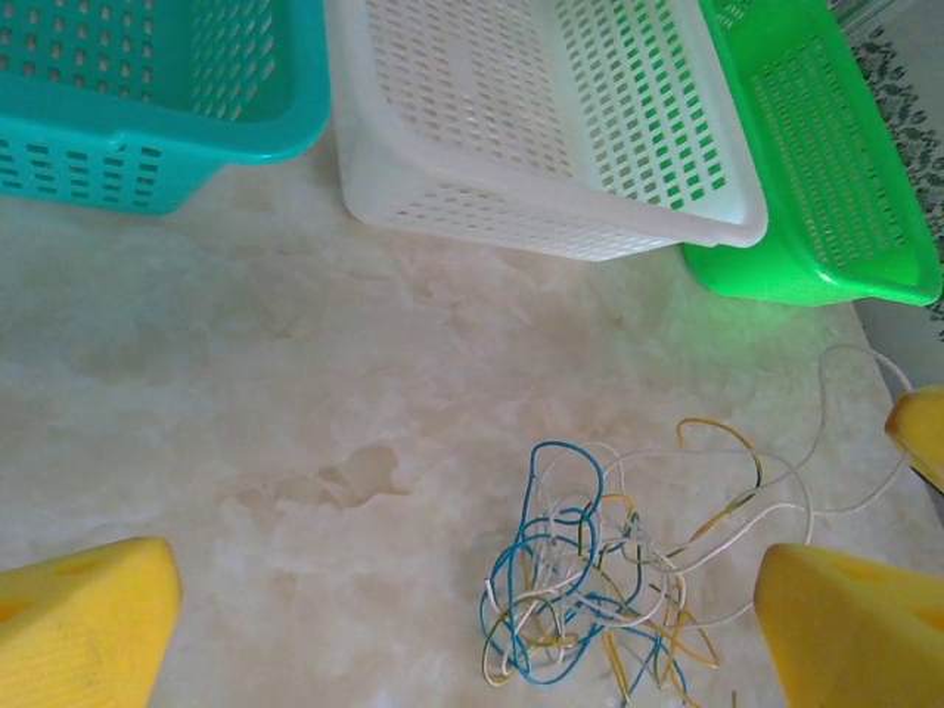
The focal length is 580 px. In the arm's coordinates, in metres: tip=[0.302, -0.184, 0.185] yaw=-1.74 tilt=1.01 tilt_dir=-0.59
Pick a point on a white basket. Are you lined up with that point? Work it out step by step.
White basket: at (552, 126)
Where the gripper would land if it went straight down: (226, 600)
Error right in the picture ≈ 0.171 m
Error up in the picture ≈ 0.328 m
Picture right, in the arm's axes = (cos(yaw), sin(yaw)) = (cos(-1.74), sin(-1.74)) = (-0.168, -0.986)
Picture up, in the arm's axes = (-sin(yaw), cos(yaw)) = (0.986, -0.168)
Move = error right · picture right + error up · picture up = 0.171 · (-0.168, -0.986) + 0.328 · (0.986, -0.168) = (0.295, -0.224) m
New position = tip + move = (0.302, -0.184) + (0.295, -0.224) = (0.597, -0.408) m
Length of the move = √(0.295² + (-0.224)²) = 0.370 m
Lined up (within 0.02 m)? 0.370 ≥ 0.02, so no
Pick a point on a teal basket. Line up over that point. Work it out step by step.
Teal basket: at (188, 59)
Where the gripper would land if it went straight down: (226, 600)
Error right in the picture ≈ -0.063 m
Error up in the picture ≈ 0.241 m
Picture right, in the arm's axes = (cos(yaw), sin(yaw)) = (cos(-1.74), sin(-1.74)) = (-0.168, -0.986)
Picture up, in the arm's axes = (-sin(yaw), cos(yaw)) = (0.986, -0.168)
Move = error right · picture right + error up · picture up = -0.063 · (-0.168, -0.986) + 0.241 · (0.986, -0.168) = (0.248, 0.022) m
New position = tip + move = (0.302, -0.184) + (0.248, 0.022) = (0.550, -0.162) m
Length of the move = √(0.248² + 0.022²) = 0.249 m
Lined up to begin with (within 0.02 m)? 0.249 ≥ 0.02, so no
